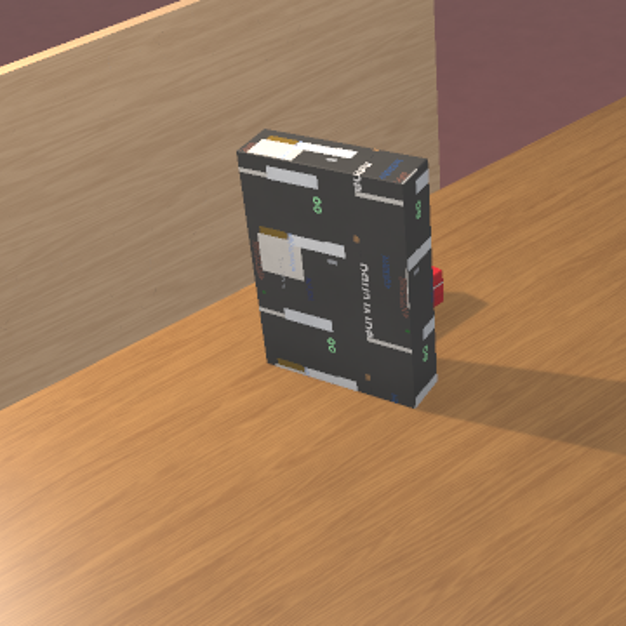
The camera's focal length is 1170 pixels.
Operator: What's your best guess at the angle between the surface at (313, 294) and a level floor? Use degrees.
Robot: 90
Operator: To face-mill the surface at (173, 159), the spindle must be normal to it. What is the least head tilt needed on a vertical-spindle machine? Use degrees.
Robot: 90
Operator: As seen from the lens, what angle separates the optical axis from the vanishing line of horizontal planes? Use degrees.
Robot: 35
